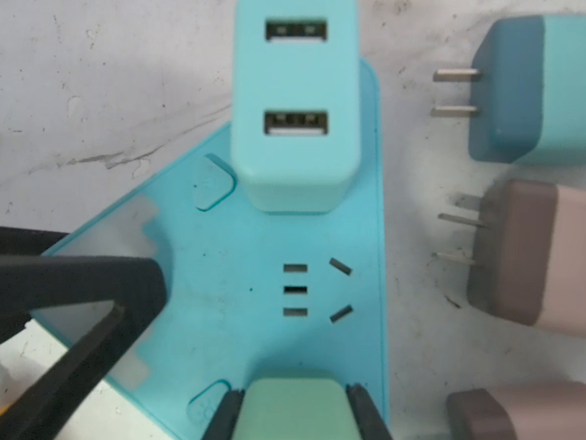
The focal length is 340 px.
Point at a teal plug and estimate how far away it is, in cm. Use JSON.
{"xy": [296, 70], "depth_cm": 6.7}
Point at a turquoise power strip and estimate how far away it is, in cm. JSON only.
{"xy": [233, 328], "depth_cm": 10.3}
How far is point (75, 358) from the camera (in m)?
0.085
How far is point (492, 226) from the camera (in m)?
0.110
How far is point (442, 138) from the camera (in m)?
0.134
